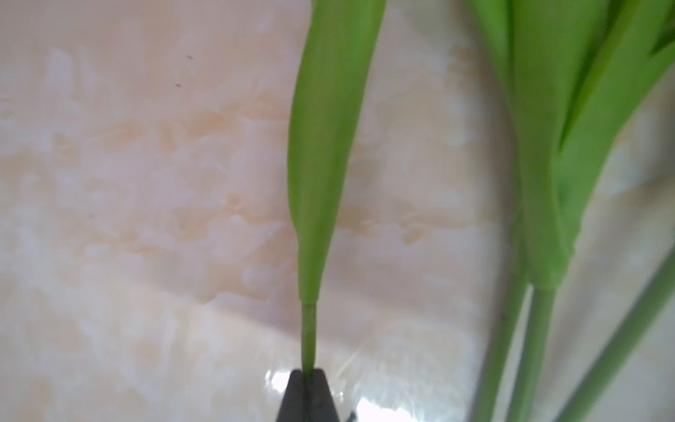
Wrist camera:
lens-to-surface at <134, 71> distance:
4 inches
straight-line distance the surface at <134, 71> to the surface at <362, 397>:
6 inches
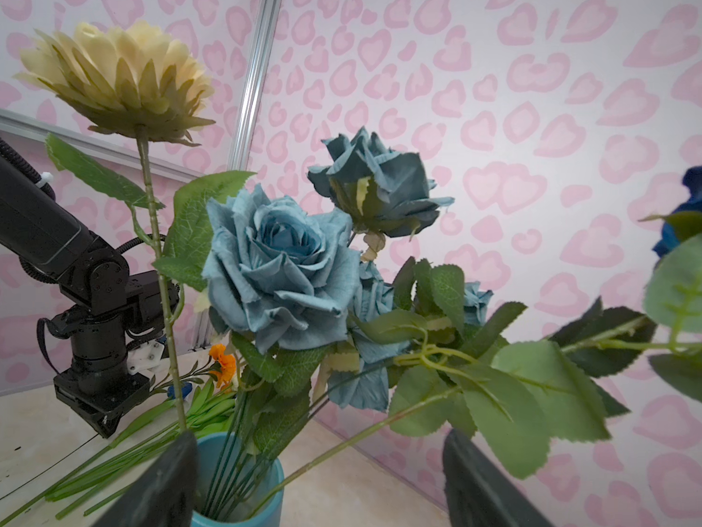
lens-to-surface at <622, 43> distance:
19 inches
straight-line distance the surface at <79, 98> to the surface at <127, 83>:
1 inch
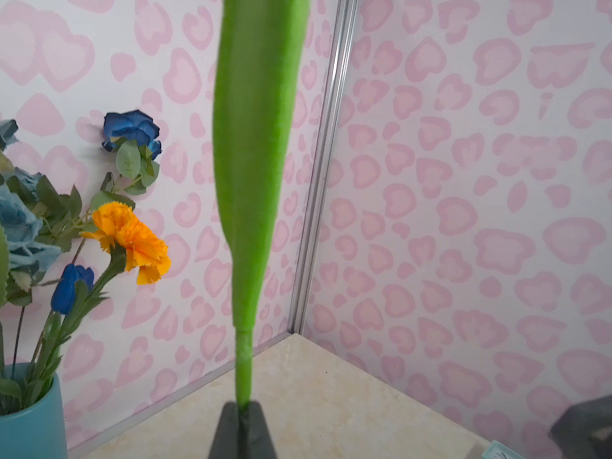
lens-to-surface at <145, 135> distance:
15 inches
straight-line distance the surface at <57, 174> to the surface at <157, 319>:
11 inches
